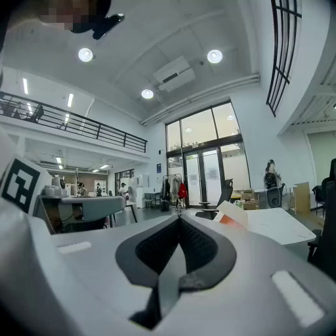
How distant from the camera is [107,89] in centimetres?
340.6

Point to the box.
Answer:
[232, 214]

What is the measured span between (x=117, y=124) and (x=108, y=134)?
2.424 feet

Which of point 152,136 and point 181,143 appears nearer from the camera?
point 181,143

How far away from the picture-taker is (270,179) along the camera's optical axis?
1512 millimetres

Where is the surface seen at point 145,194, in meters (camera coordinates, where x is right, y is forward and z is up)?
(-1.059, 4.505, -1.200)

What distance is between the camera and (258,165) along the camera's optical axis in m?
2.272

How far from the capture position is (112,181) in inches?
275.31

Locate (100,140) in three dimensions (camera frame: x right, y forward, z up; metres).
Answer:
(-2.488, 3.216, 0.969)

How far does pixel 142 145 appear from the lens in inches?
202.12

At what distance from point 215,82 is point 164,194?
507.5cm

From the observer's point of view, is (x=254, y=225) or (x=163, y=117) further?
(x=163, y=117)

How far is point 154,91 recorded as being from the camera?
3.638 meters

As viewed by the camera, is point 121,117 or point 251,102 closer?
point 251,102

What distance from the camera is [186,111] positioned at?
399.7 centimetres

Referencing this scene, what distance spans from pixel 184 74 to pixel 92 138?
397.2cm

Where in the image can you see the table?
(275,226)

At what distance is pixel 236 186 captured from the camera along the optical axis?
283.9 centimetres

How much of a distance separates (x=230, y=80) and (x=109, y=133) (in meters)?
5.268
